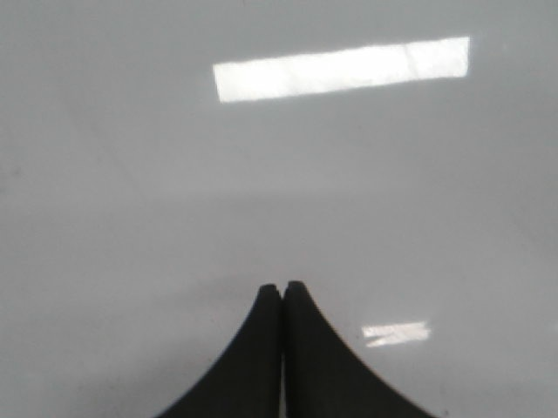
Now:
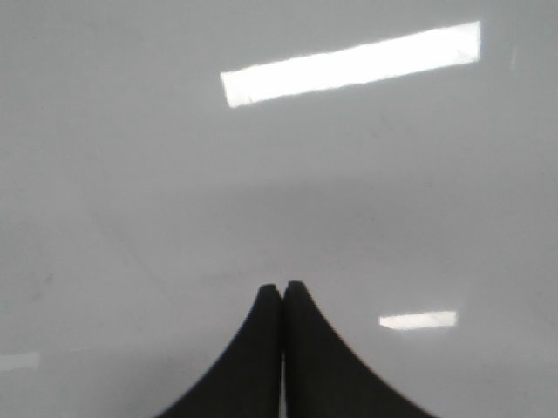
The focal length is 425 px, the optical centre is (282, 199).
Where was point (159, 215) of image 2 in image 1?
[140, 117]
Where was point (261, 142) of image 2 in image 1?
[251, 49]
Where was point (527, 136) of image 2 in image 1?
[517, 58]
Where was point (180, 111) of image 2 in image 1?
[171, 13]
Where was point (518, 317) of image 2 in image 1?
[495, 235]
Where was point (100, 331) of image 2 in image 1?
[68, 231]
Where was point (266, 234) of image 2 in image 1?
[249, 142]
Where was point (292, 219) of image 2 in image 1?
[277, 129]
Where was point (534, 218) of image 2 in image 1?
[518, 138]
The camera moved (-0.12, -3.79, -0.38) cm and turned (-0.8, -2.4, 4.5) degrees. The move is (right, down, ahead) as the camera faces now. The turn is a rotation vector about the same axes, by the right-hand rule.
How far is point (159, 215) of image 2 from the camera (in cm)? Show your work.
Same point in image 1: (140, 117)
Lens distortion: small
Corrected for the turn = (140, 117) rotated by (0.8, 2.4, -4.5) degrees = (153, 123)
Parallax in y = 123 - 215 = -92 px
Pixels from centre = 123 - 199 = -76 px
Depth = (focal length × move down - pixels from centre × move ahead) / parallax = (425 × (-3.79) - (-76) × (-0.38)) / (-92) = (-1610.75 - 28.88) / (-92) = -1639.63 / (-92) = 17.8 cm
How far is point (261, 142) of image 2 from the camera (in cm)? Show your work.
Same point in image 1: (251, 49)
Lens distortion: small
Corrected for the turn = (251, 49) rotated by (0.8, 2.4, -4.5) degrees = (257, 45)
Parallax in y = 45 - 142 = -97 px
Pixels from centre = 45 - 199 = -154 px
Depth = (focal length × move down - pixels from centre × move ahead) / parallax = (425 × (-3.79) - (-154) × (-0.38)) / (-97) = (-1610.75 - 58.52) / (-97) = -1669.27 / (-97) = 17.2 cm
